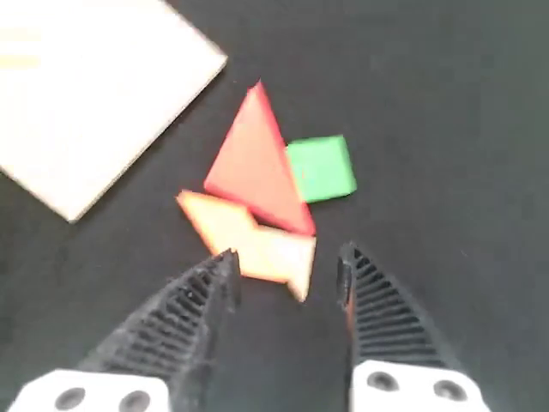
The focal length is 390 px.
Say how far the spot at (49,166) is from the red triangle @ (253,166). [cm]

Approximately 10.1 cm

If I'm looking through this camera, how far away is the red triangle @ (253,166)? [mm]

Approximately 216 mm

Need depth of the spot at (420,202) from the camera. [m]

Approximately 0.251 m

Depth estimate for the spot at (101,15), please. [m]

Approximately 0.208 m

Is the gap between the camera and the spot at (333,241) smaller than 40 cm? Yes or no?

Yes

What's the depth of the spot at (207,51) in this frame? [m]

Approximately 0.221 m

